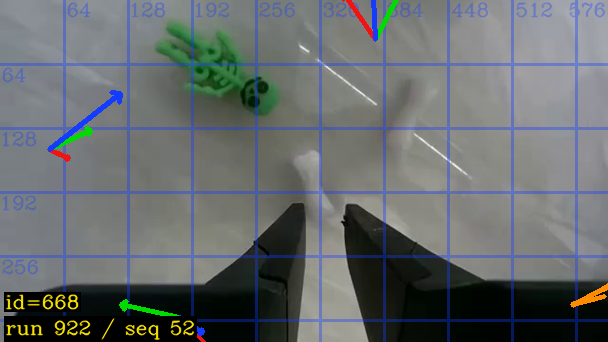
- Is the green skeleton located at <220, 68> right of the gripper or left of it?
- Left
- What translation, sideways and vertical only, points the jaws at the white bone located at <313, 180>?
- Left 0.3 inches, then up 0.5 inches
